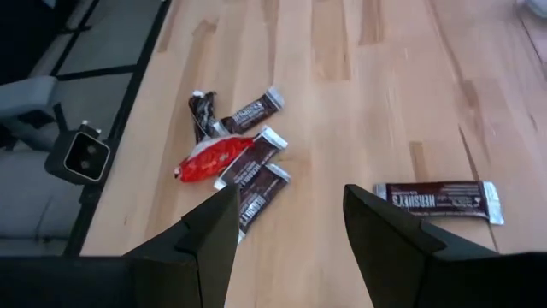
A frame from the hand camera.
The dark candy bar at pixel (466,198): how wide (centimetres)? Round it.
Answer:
3 centimeters
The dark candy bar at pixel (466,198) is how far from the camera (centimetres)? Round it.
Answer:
21 centimeters
